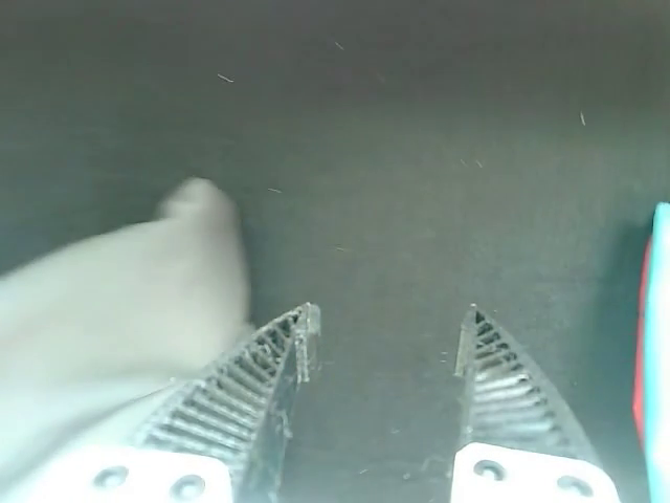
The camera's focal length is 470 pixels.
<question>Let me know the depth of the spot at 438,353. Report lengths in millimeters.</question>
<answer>242 millimeters.</answer>
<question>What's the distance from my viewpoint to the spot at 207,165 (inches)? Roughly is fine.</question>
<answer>11 inches.</answer>
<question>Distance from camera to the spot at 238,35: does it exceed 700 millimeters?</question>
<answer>No.</answer>
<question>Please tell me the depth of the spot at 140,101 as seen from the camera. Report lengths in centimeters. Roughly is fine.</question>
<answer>29 centimeters.</answer>
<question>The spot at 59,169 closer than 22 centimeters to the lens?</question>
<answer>No.</answer>
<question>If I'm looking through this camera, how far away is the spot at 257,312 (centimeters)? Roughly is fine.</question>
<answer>26 centimeters.</answer>
